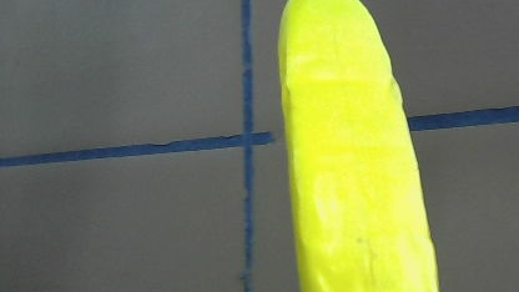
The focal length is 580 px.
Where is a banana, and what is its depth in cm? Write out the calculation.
Pixel: (363, 242)
Edge pixels: (296, 235), (426, 219)
Size in pixels = √((426 - 296)² + (235 - 219)²) = 131 px
Actual size ≈ 2.9 cm
Depth = focal length · actual size / size in pixels = 580 · 2.9 / 131 = 12.8 cm
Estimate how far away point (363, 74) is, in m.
0.143
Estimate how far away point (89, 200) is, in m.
0.567
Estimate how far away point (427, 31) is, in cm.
40.3
